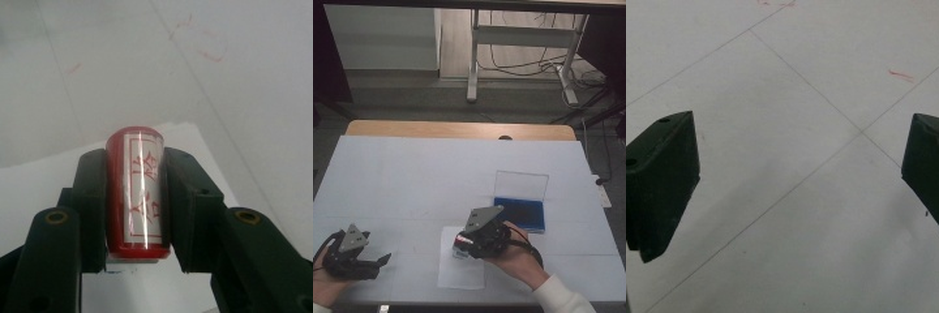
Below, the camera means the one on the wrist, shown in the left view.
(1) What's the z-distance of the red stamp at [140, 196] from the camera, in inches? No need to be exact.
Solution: approximately 3 inches
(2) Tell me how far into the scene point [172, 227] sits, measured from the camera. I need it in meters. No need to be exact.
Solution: approximately 0.09 meters
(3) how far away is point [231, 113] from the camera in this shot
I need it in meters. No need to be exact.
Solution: approximately 0.20 meters
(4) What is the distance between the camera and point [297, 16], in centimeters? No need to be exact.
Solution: approximately 26 centimeters
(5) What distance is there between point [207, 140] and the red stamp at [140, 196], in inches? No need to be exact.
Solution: approximately 4 inches
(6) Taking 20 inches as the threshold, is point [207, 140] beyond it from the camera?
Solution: no
